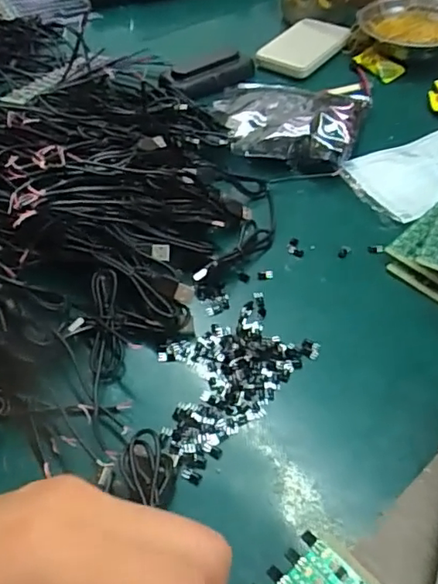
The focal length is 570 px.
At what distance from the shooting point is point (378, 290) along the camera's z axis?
43.5 cm

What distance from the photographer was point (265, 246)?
459 millimetres

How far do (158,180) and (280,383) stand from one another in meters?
0.183

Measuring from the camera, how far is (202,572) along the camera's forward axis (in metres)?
0.163

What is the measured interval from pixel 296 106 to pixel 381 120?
8.7 cm

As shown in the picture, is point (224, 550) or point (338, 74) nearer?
point (224, 550)

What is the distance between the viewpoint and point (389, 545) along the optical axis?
0.277 meters

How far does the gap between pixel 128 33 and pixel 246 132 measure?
341 millimetres

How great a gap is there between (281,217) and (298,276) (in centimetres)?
6.8

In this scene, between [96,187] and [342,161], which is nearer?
[96,187]

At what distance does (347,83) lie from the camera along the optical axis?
0.623m

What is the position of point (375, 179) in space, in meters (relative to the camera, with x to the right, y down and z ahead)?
(0.139, -0.100, 0.505)

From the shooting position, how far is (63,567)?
0.146m

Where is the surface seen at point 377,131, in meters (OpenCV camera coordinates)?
(0.153, -0.156, 0.550)

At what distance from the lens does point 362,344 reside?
1.308 ft

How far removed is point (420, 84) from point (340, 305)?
0.313 metres

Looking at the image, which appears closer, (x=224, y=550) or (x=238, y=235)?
(x=224, y=550)

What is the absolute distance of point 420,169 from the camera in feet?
1.670

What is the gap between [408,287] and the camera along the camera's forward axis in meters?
0.433

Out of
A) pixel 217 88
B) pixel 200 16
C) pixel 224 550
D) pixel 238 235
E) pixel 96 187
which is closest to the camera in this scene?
pixel 224 550

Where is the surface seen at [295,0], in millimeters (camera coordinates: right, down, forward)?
(92, -350, 684)

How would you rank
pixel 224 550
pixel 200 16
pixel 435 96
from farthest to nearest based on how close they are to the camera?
pixel 200 16
pixel 435 96
pixel 224 550

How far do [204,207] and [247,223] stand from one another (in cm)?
4.2
